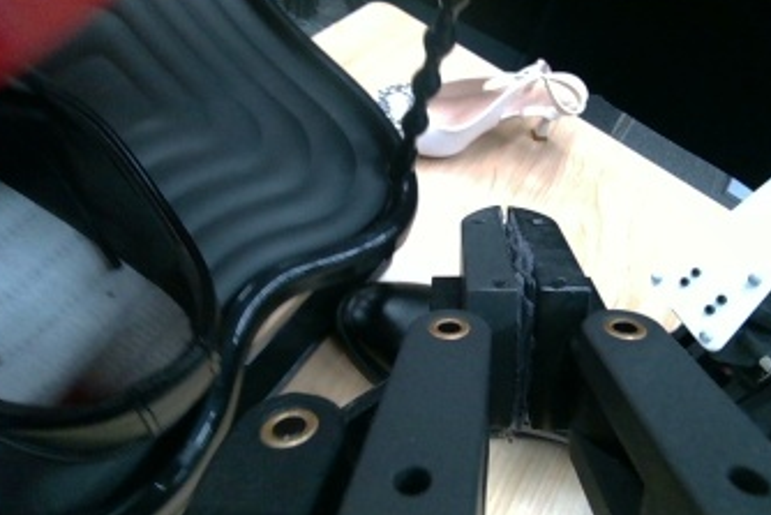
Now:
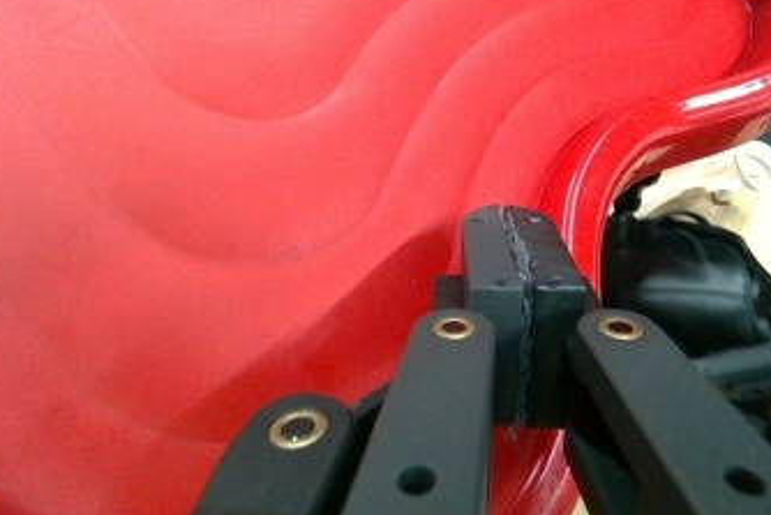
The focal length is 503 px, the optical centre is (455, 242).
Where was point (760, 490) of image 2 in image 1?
on the gripper
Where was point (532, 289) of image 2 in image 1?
moved
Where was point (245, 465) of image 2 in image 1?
on the gripper
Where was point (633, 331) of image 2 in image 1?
on the gripper
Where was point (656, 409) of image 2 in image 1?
on the gripper
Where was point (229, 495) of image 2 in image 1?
on the gripper
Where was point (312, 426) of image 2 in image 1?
on the gripper
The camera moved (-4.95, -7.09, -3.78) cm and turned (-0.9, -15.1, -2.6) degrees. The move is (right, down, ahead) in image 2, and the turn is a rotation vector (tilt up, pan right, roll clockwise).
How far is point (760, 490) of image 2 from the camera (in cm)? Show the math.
In image 1: it moves with the camera, so can't triangulate
Depth ~ 4.7 cm
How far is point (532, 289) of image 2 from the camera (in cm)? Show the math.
In image 1: it moved, so can't triangulate
Depth ~ 8.2 cm
